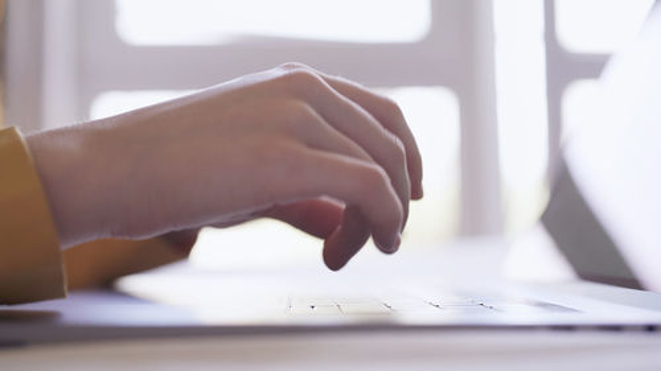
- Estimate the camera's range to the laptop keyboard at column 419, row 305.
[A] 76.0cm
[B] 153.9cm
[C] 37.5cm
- [C]
